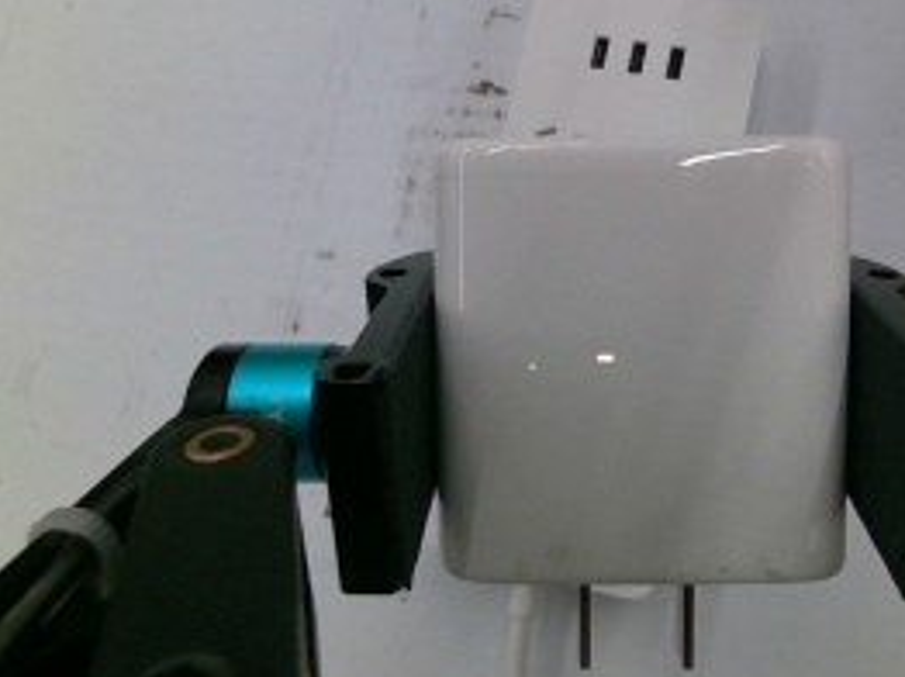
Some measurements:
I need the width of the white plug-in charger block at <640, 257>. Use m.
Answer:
0.040
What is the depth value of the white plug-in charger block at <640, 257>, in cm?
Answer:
7.3
